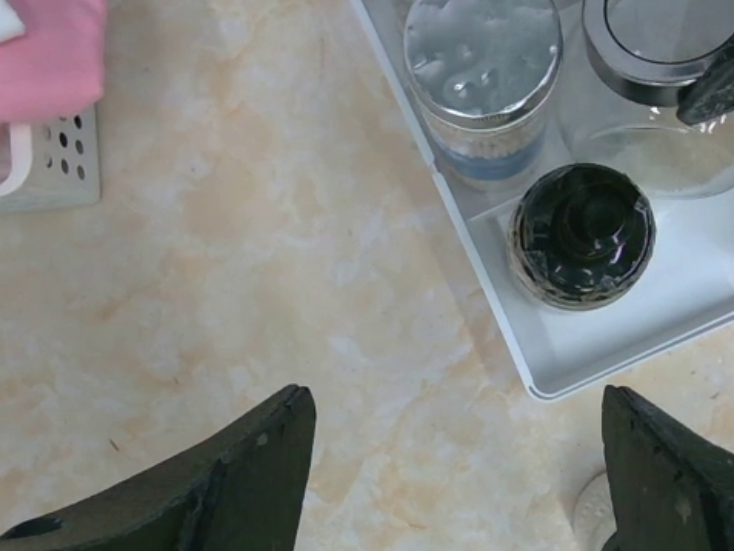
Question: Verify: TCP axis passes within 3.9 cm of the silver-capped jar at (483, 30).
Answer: Yes.

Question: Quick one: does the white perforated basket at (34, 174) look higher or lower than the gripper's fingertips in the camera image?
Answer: Higher.

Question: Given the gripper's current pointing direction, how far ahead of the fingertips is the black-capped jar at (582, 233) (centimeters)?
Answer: ~11.5 cm.

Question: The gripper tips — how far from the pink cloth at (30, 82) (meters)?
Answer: ~0.274 m.

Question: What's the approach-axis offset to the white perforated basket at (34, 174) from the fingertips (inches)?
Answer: ~7.3 in.

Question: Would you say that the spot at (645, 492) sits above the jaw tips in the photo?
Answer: No.

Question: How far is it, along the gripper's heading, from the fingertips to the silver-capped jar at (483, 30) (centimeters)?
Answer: ~14.6 cm.

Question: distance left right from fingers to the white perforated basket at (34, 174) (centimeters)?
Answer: Left by 21.2 cm.

